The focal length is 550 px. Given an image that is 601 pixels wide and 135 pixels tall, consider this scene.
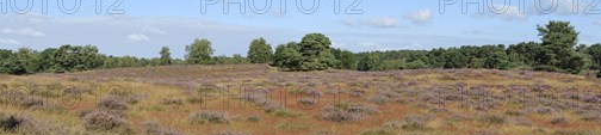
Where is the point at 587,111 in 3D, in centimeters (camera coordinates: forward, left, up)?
(2418, -1290, -199)

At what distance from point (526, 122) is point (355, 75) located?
106 feet

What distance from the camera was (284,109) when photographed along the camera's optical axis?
21.9m

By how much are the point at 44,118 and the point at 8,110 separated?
2.46 m

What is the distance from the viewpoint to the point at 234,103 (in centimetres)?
2412

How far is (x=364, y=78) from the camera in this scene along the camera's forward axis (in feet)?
155

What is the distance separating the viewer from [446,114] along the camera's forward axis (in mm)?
22388

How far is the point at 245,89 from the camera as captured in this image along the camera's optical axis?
1256 inches

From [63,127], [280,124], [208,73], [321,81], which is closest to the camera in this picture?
[63,127]

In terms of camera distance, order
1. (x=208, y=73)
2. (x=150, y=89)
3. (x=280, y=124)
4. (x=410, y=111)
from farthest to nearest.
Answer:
1. (x=208, y=73)
2. (x=150, y=89)
3. (x=410, y=111)
4. (x=280, y=124)

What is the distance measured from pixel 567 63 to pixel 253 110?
222 feet

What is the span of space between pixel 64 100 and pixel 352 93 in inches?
573

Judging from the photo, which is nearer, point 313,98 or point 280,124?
point 280,124

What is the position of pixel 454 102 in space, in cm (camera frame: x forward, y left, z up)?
(2727, -778, -174)

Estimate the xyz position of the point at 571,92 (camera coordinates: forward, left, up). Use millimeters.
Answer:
(35622, -17964, -1659)

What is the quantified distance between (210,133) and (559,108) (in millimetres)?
18619

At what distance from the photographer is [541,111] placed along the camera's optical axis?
23979 mm

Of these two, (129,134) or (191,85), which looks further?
(191,85)

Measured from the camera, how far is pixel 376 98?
88.9 ft

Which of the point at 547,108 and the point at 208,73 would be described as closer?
the point at 547,108

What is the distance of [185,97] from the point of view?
25.3 meters

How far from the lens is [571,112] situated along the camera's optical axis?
24.2 meters

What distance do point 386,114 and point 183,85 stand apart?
47.7 feet
